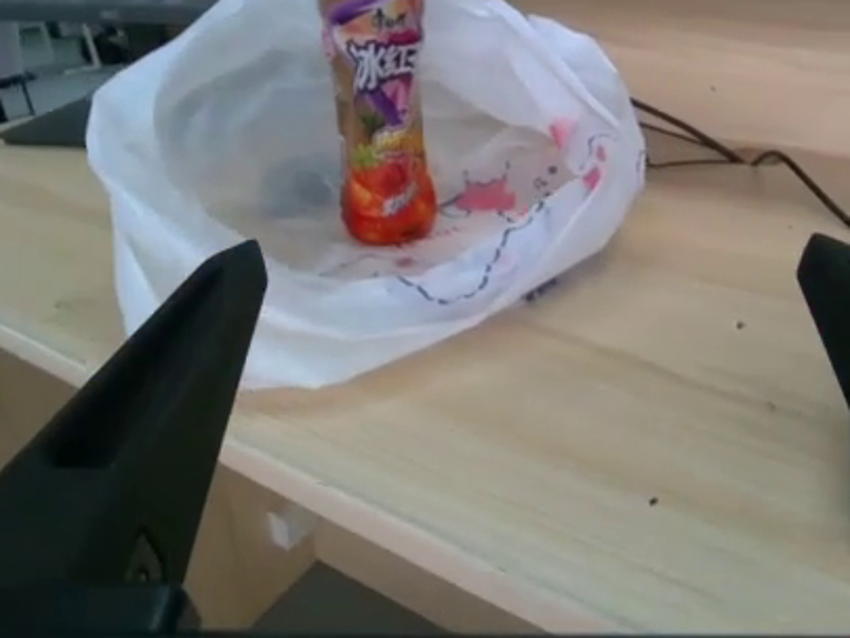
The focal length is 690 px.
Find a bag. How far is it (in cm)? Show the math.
Location: (211, 121)
Edges: (112, 218), (632, 113)
Size in the image = sqrt((632 - 112)^2 + (218 - 113)^2) = 530 px
Physical size ≈ 31.8 cm
Distance = focal length * physical size / size in the image = 690 * 31.8 / 530 = 41.4 cm
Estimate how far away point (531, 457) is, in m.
0.293
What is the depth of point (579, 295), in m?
0.405
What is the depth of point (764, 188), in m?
0.545
